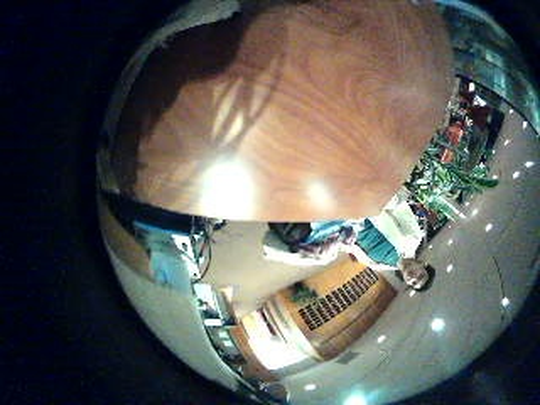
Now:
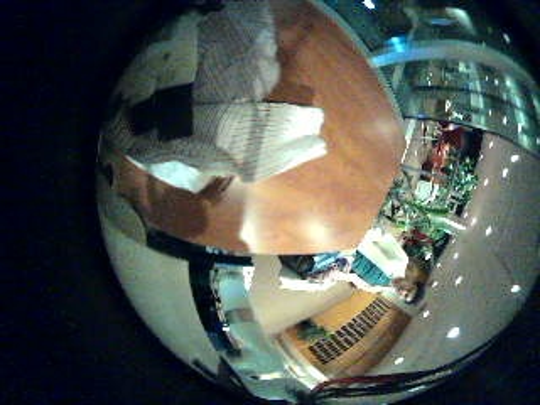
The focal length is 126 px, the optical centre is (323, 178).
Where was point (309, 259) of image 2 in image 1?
[305, 225]
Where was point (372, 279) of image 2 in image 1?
[378, 255]
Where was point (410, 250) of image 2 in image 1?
hidden
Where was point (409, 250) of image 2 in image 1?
hidden
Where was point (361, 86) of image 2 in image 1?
out of view
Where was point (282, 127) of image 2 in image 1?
out of view
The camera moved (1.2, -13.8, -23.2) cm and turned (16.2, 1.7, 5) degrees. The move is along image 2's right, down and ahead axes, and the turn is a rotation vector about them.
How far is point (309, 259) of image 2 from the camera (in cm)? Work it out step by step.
Same point in image 1: (305, 225)
Lens distortion: too large to triangulate
Depth ≈ 67.7 cm
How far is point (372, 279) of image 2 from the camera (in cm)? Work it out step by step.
Same point in image 1: (378, 255)
Lens distortion: too large to triangulate
Depth ≈ 79.1 cm
